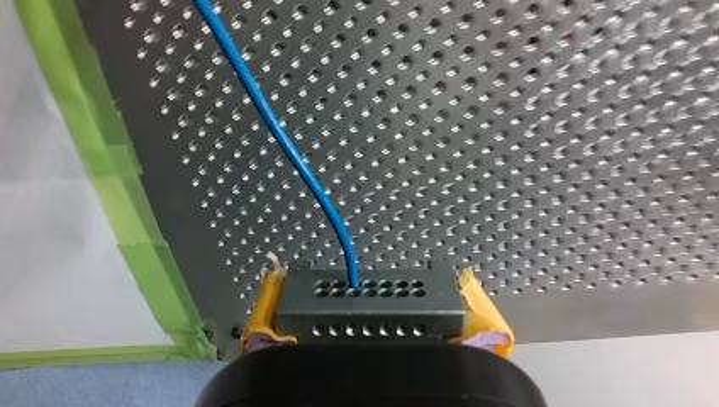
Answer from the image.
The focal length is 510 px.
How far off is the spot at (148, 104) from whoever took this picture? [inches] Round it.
14in
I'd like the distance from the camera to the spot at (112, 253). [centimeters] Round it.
44cm
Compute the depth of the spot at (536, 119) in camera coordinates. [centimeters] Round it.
35cm
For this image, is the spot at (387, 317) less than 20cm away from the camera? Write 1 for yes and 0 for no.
1
